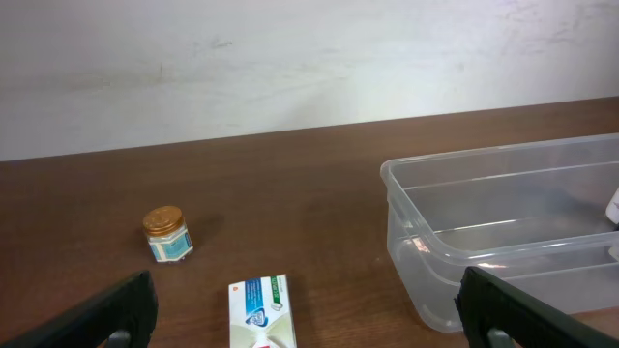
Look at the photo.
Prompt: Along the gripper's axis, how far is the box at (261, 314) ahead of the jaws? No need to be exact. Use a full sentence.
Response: Measured along the approach axis, the fingertips are short of the box at (261, 314) by 10 cm.

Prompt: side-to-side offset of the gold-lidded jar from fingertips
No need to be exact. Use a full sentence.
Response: The lateral offset of the gold-lidded jar from the gripper fingertips is 14 cm to the left.

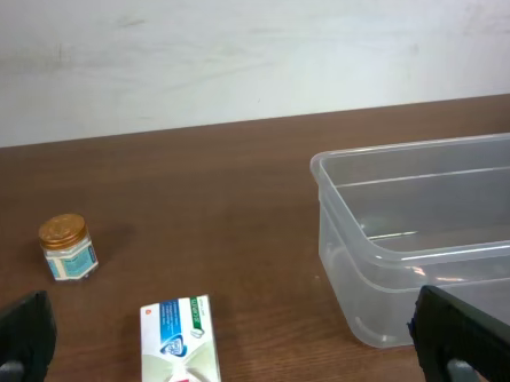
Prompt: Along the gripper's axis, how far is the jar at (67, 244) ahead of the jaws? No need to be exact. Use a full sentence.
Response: Measured along the approach axis, the fingertips are short of the jar at (67, 244) by 19 cm.

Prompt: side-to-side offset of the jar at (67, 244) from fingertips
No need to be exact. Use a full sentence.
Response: The lateral offset of the jar at (67, 244) from the gripper fingertips is 15 cm to the left.

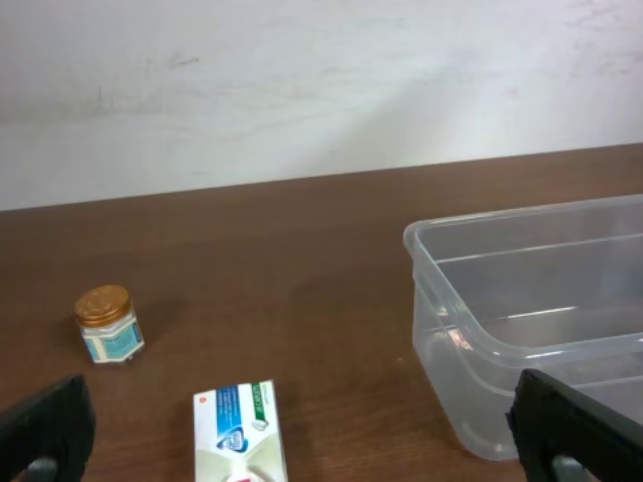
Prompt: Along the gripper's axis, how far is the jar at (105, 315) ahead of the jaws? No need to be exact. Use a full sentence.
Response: Measured along the approach axis, the fingertips are short of the jar at (105, 315) by 19 cm.

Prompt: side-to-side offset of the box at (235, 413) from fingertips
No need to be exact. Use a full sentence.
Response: The lateral offset of the box at (235, 413) from the gripper fingertips is 4 cm to the left.

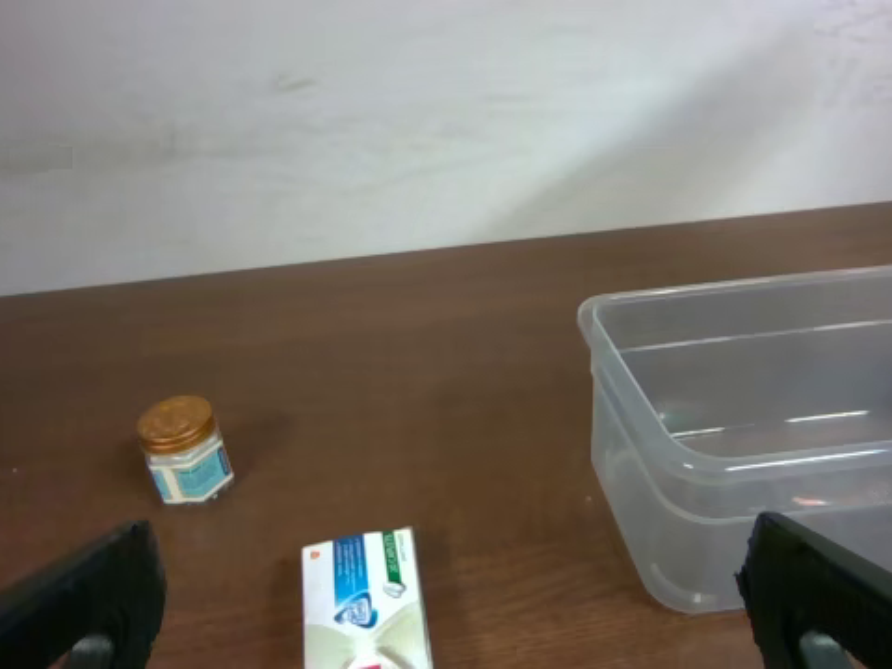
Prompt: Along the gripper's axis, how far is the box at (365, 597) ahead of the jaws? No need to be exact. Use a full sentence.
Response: Measured along the approach axis, the fingertips are short of the box at (365, 597) by 11 cm.

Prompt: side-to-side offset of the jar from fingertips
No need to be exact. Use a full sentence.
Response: The lateral offset of the jar from the gripper fingertips is 15 cm to the left.

